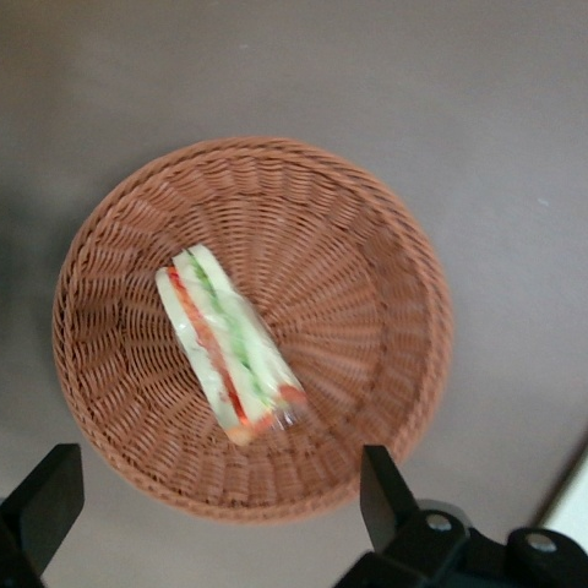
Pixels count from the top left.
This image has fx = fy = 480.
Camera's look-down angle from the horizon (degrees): 81
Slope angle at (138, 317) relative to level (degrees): 4
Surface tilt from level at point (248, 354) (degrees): 46
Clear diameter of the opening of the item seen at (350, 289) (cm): 27.4
